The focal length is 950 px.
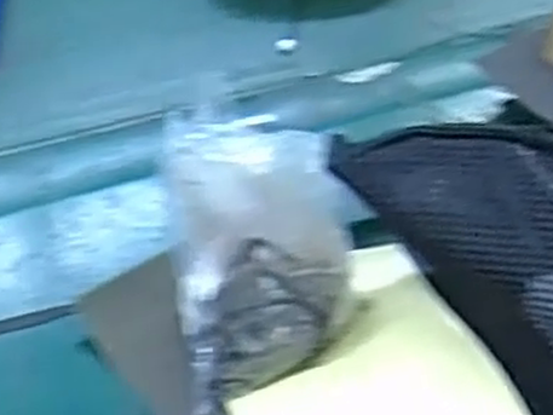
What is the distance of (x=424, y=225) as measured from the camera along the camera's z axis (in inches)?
19.03

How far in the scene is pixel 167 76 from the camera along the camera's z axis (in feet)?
2.04

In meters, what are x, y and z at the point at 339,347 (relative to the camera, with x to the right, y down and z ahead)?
(0.029, 0.067, 0.459)

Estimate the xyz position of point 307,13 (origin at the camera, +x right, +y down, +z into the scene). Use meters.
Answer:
(0.021, -0.140, 0.687)

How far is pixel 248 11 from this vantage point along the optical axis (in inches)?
27.04

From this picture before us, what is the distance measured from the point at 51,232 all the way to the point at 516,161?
239mm

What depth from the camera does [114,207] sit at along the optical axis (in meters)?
0.51

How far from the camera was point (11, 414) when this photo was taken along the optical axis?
42.7 centimetres

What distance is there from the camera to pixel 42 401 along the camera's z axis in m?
0.43

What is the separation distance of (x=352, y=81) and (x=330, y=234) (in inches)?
8.40

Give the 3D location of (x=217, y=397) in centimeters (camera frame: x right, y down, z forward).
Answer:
(-2.8, 8.6, 43.0)

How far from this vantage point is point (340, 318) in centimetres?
44.3

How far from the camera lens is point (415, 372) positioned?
17.59 inches

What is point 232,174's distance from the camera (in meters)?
0.42

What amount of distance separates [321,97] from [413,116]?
63 mm
